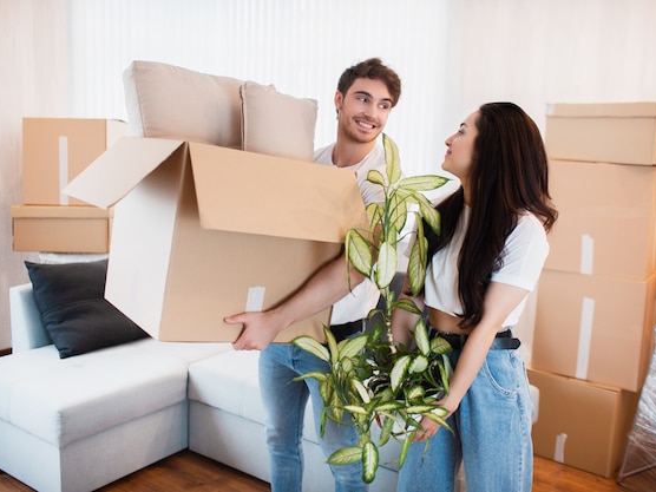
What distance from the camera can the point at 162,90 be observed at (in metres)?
1.34

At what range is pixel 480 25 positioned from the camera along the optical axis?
3.20 meters

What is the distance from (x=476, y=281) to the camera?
1309 mm

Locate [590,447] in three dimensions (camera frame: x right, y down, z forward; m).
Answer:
(1.07, 0.82, 2.67)

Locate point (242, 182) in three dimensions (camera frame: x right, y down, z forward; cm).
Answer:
(-16, -12, 125)

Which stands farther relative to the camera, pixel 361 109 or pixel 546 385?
pixel 546 385

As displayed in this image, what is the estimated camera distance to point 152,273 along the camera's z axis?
1320 millimetres

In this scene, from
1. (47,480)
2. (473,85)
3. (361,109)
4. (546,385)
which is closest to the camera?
(361,109)

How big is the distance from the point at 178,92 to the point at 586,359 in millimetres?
2030

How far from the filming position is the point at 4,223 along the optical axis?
378cm

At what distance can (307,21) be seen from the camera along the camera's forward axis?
12.3ft

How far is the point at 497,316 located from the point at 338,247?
38 cm

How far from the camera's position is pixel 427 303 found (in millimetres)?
1438

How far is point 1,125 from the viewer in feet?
12.2

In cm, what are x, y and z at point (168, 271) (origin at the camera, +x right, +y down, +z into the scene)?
(-30, 5, 126)

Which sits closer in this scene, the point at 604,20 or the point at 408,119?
the point at 604,20

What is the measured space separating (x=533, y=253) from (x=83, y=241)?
271 centimetres

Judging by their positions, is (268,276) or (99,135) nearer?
(268,276)

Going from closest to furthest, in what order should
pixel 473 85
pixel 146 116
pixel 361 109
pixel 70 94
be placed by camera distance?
1. pixel 146 116
2. pixel 361 109
3. pixel 473 85
4. pixel 70 94

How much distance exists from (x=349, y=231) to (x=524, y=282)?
0.36 metres

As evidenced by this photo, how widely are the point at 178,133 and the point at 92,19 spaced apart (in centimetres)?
330

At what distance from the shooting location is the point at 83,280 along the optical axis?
8.91 feet

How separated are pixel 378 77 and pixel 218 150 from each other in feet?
2.12
